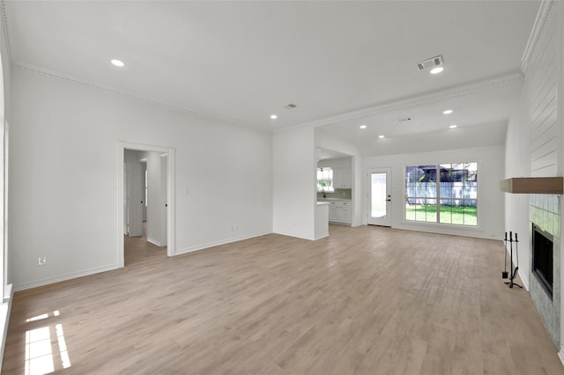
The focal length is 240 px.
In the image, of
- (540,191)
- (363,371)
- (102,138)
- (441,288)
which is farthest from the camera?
(102,138)

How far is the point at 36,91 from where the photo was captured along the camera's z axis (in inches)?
128

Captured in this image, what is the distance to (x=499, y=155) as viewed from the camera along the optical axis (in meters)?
6.15

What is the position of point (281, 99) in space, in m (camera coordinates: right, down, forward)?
(-0.01, -1.61, 4.39)

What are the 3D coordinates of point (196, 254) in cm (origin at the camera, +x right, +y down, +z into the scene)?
(-170, 134, 475)

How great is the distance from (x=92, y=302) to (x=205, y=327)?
1590mm

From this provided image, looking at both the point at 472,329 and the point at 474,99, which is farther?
the point at 474,99

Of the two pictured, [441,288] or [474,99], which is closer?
[441,288]

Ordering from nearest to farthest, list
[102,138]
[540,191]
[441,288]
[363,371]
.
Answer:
[363,371] → [540,191] → [441,288] → [102,138]

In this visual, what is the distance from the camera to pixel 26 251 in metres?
3.16

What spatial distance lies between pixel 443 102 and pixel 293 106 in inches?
104

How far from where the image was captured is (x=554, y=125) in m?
2.10

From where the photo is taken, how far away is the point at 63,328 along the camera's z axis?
2301 millimetres

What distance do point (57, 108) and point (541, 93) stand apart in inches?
236

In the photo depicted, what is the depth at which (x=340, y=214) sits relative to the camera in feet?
28.0

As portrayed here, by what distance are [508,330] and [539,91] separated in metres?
2.48

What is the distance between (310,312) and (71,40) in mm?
3952

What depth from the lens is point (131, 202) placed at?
6707mm

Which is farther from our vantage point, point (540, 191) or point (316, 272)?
point (316, 272)

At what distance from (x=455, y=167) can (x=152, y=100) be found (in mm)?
7769

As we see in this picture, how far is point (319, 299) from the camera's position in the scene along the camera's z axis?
287 cm

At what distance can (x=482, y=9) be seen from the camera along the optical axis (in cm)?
212

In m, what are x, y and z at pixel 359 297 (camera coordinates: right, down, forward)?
(0.94, 1.34, 2.91)
